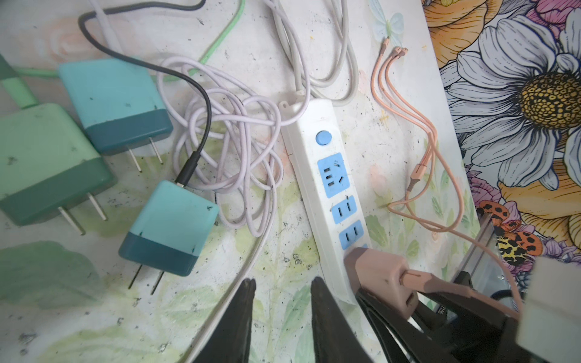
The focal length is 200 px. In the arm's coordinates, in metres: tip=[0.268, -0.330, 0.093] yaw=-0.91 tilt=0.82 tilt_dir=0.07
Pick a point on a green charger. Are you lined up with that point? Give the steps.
Green charger: pixel (55, 170)
Where the gripper would land if lowered vertically: (228, 260)
Offset right in the picture ≈ -0.096 m
Offset up in the picture ≈ 0.053 m
Picture right, in the arm's axes = (cos(yaw), sin(yaw)) = (cos(-0.91), sin(-0.91)) = (0.614, -0.790)
Picture up, in the arm's axes = (-sin(yaw), cos(yaw)) = (0.790, 0.614)
Move = offset right * picture right + offset up * picture up = -0.096 * (0.614, -0.790) + 0.053 * (0.790, 0.614) = (-0.017, 0.108) m
Goal = tip + move = (0.268, -0.330) + (-0.017, 0.108) = (0.251, -0.222) m
Distance to move = sqrt((-0.017)^2 + 0.108^2) = 0.109 m
Lined up (within 0.02 m)? 0.109 >= 0.02, so no
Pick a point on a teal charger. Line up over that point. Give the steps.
Teal charger: pixel (164, 241)
Where the gripper would land if lowered vertically: (228, 260)
Offset right in the picture ≈ -0.047 m
Offset up in the picture ≈ 0.020 m
Picture right, in the arm's axes = (cos(yaw), sin(yaw)) = (cos(-0.91), sin(-0.91)) = (0.614, -0.790)
Picture up, in the arm's axes = (-sin(yaw), cos(yaw)) = (0.790, 0.614)
Move = offset right * picture right + offset up * picture up = -0.047 * (0.614, -0.790) + 0.020 * (0.790, 0.614) = (-0.013, 0.049) m
Goal = tip + move = (0.268, -0.330) + (-0.013, 0.049) = (0.255, -0.281) m
Distance to move = sqrt((-0.013)^2 + 0.049^2) = 0.051 m
Lined up already (within 0.02 m)? 0.051 >= 0.02, so no
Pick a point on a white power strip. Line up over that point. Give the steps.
White power strip: pixel (313, 141)
Where the gripper would land if lowered vertically: (228, 260)
Offset right in the picture ≈ 0.065 m
Offset up in the picture ≈ 0.095 m
Picture right, in the arm's axes = (cos(yaw), sin(yaw)) = (cos(-0.91), sin(-0.91)) = (0.614, -0.790)
Picture up, in the arm's axes = (-sin(yaw), cos(yaw)) = (0.790, 0.614)
Move = offset right * picture right + offset up * picture up = 0.065 * (0.614, -0.790) + 0.095 * (0.790, 0.614) = (0.115, 0.007) m
Goal = tip + move = (0.268, -0.330) + (0.115, 0.007) = (0.383, -0.323) m
Distance to move = sqrt(0.115^2 + 0.007^2) = 0.115 m
Lined up already (within 0.02 m)? 0.115 >= 0.02, so no
